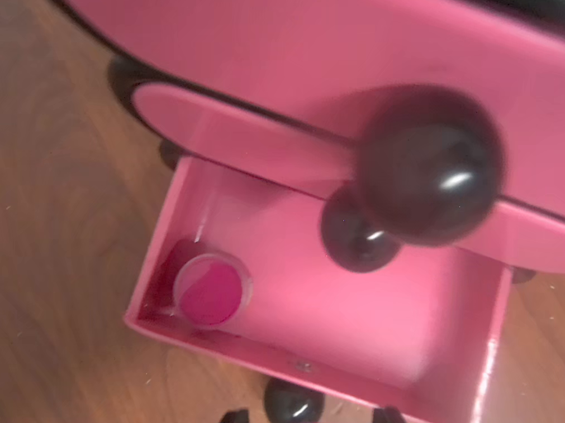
### check: width of the black knob at (427, 160) < 2.2 inches? Yes or no?
Yes.

### Estimate how far from the lens the black knob at (427, 160) is.
2.7 inches, roughly.

